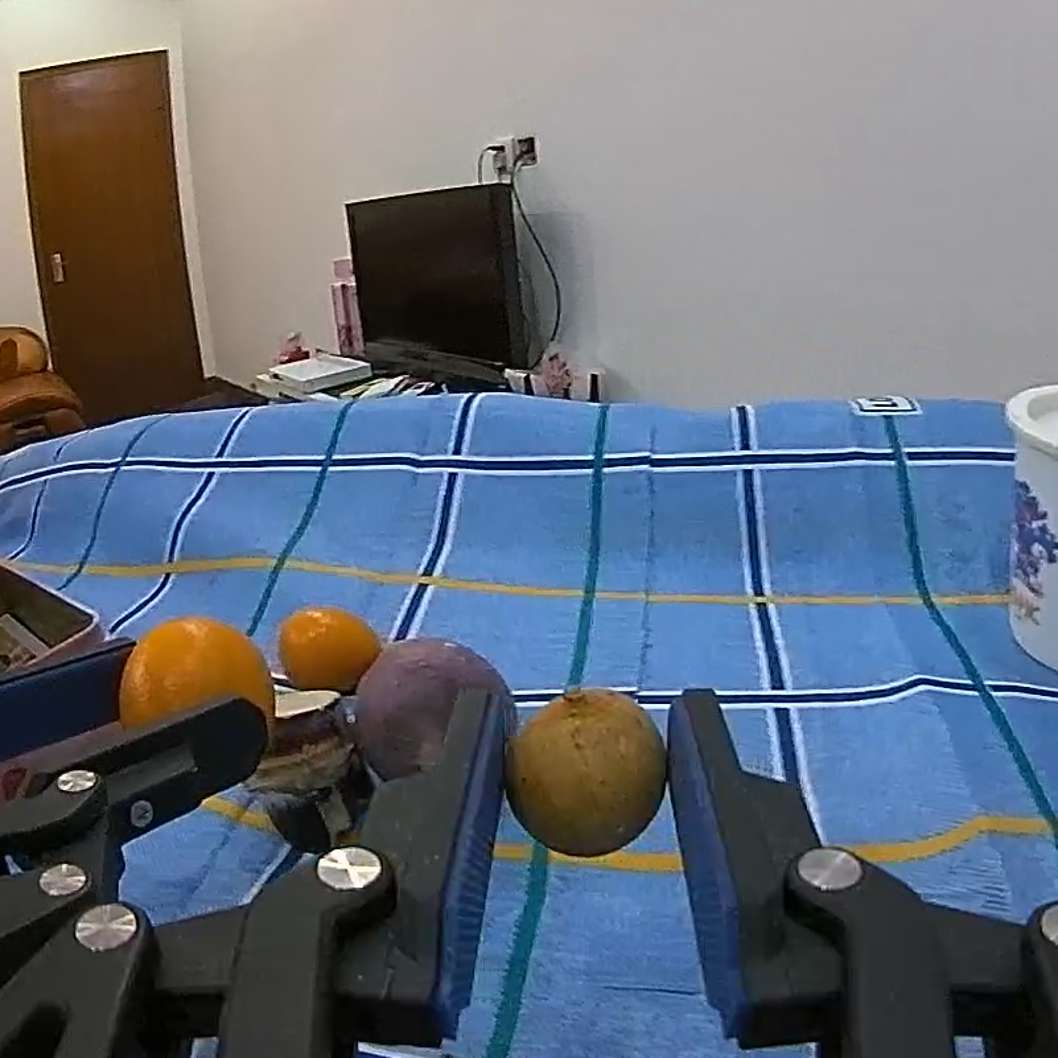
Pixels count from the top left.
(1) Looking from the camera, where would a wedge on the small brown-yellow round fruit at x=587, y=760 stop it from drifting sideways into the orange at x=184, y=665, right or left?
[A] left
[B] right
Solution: A
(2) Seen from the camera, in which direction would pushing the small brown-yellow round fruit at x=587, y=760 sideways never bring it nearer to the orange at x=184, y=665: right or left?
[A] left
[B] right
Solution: B
